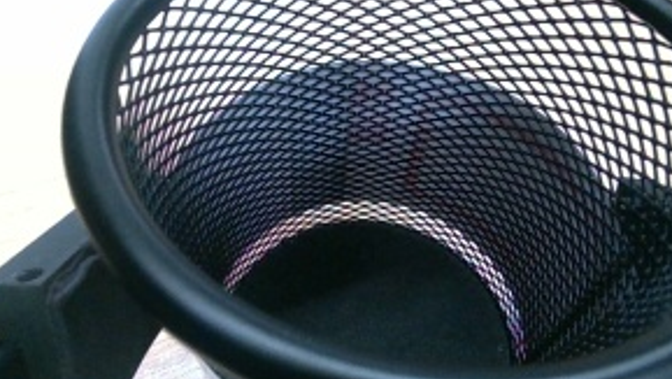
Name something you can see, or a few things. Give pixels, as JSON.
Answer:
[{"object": "cup", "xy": [424, 163]}]

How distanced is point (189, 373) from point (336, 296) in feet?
0.148

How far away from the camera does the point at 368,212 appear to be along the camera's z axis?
15.9cm

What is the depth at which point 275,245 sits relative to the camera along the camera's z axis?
152mm

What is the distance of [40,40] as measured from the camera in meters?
0.226

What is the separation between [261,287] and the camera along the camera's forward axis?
0.143m

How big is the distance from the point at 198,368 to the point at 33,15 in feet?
0.625

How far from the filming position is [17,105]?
0.658ft

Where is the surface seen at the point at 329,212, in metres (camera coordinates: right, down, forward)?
(-0.002, 0.007, 0.156)

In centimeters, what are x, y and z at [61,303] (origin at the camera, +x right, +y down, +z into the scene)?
(-3.5, 1.4, 6.4)

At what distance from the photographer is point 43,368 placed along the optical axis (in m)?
0.067

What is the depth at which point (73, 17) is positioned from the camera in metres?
0.238

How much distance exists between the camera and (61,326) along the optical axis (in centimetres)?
6.5
